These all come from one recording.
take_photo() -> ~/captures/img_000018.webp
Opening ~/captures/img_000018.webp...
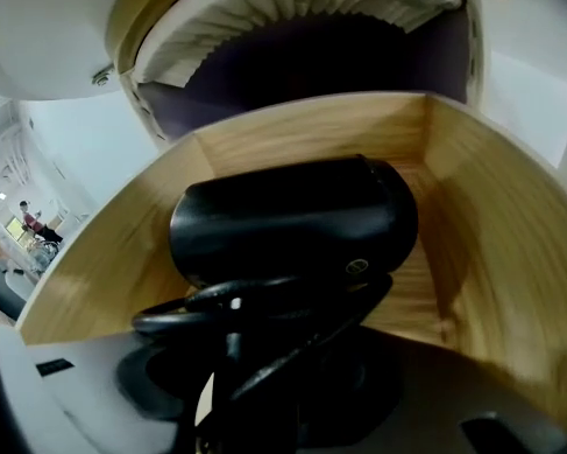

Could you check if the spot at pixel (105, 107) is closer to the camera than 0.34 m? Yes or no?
No.
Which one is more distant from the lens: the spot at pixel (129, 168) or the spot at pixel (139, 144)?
The spot at pixel (129, 168).
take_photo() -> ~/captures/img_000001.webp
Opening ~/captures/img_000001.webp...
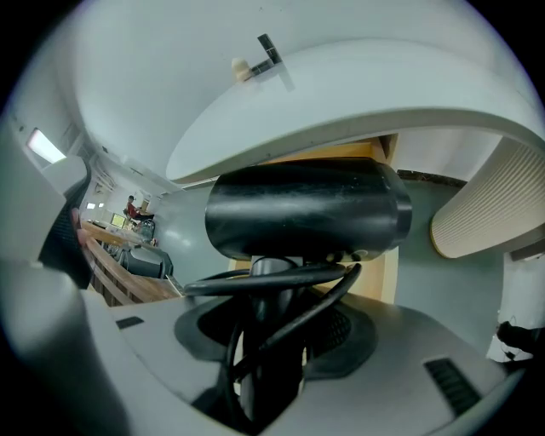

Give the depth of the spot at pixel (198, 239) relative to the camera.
1.494 m.
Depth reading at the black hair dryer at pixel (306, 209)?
0.067 m.
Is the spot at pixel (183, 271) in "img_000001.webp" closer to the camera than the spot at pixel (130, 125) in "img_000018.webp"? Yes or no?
No.
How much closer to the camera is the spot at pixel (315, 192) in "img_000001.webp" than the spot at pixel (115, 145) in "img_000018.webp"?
0.661 m.
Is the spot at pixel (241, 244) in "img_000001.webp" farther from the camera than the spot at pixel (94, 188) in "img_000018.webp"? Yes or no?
No.
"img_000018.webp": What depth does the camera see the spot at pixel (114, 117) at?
0.580 m.
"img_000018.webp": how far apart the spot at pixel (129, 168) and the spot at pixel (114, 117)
0.374 m.
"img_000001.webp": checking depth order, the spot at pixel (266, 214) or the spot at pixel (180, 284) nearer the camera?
The spot at pixel (266, 214).
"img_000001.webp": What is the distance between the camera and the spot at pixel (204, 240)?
1.425 m.
